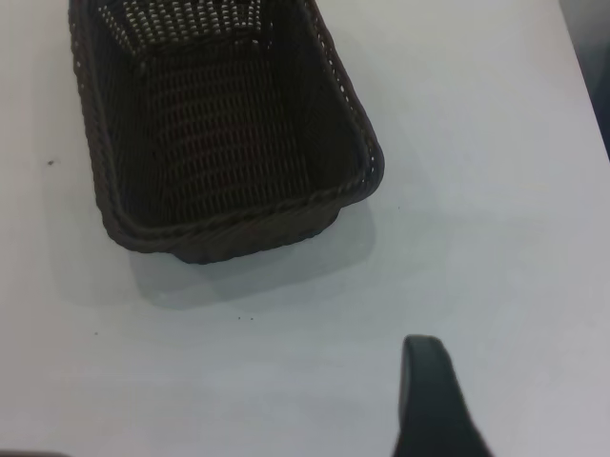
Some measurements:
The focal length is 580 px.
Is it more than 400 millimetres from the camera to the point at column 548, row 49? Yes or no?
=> yes
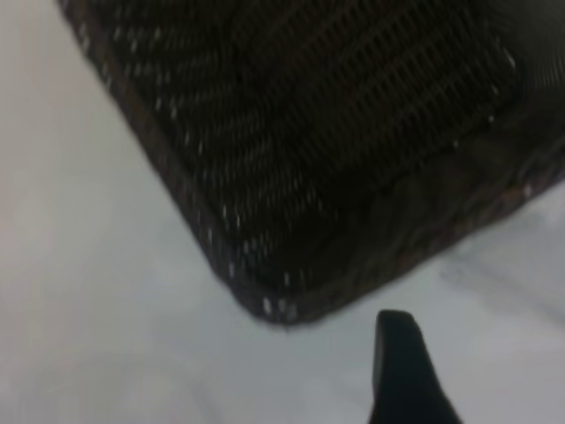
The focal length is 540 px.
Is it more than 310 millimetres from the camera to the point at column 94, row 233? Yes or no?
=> yes
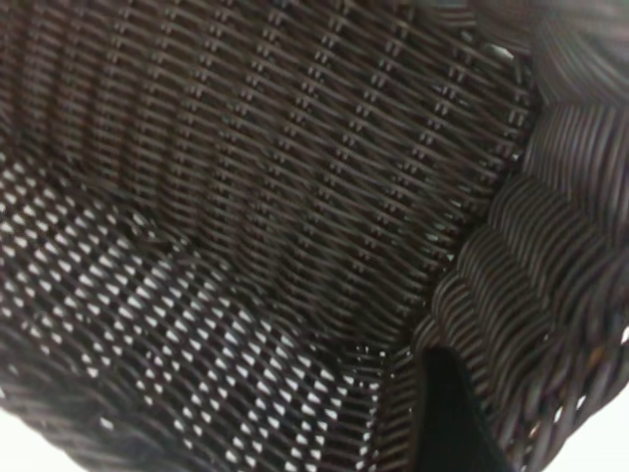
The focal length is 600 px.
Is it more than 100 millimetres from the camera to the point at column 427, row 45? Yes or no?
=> yes
